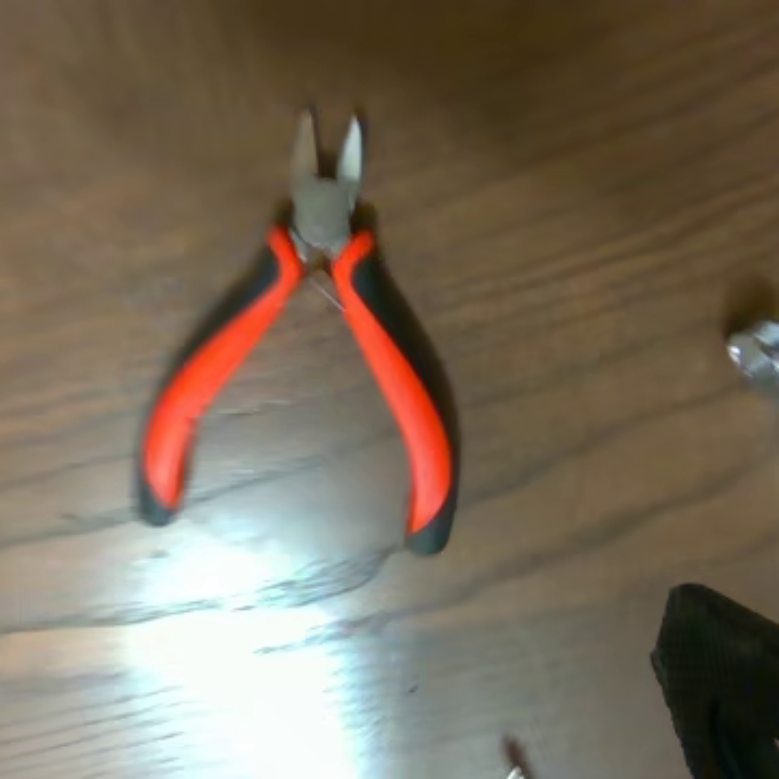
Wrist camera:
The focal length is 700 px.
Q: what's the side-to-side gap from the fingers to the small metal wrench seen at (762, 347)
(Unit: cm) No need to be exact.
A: right: 11 cm
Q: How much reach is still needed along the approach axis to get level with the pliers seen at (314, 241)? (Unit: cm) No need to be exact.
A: about 10 cm
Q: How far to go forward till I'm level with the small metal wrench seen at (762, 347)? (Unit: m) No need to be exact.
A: about 0.09 m
